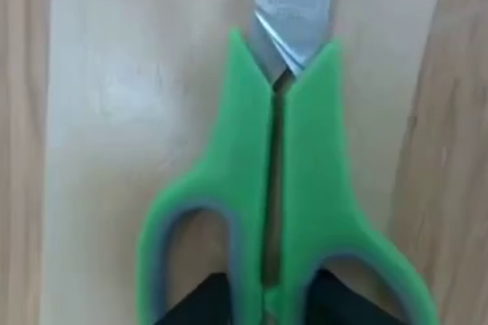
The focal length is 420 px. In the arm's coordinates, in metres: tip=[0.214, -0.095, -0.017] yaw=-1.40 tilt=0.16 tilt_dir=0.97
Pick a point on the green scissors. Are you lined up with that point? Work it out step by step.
Green scissors: at (317, 202)
Where the gripper would land: (270, 293)
Error right in the image ≈ 0.011 m
Error up in the image ≈ 0.027 m
Image right, in the arm's axes = (cos(yaw), sin(yaw)) = (cos(-1.40), sin(-1.40)) = (0.170, -0.985)
Image up, in the arm's axes = (-sin(yaw), cos(yaw)) = (0.985, 0.170)
Move = error right · image right + error up · image up = 0.011 · (0.170, -0.985) + 0.027 · (0.985, 0.170) = (0.028, -0.006) m
Target = tip + move = (0.214, -0.095) + (0.028, -0.006) = (0.242, -0.101) m
Distance to move = √(0.028² + (-0.006)²) = 0.029 m
Lined up (within 0.02 m)? 0.029 ≥ 0.02, so no
